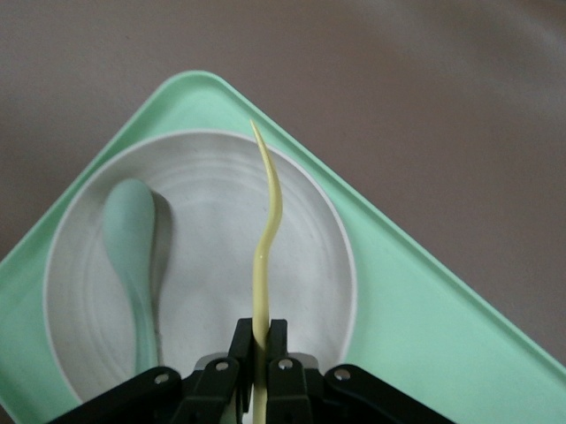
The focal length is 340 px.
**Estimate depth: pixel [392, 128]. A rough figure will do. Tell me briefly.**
Approximately 235mm.

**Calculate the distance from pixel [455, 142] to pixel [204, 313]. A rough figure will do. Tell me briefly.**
204mm

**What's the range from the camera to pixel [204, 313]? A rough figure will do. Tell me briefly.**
That's 229mm.

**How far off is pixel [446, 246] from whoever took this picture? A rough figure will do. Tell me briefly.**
Roughly 221mm.

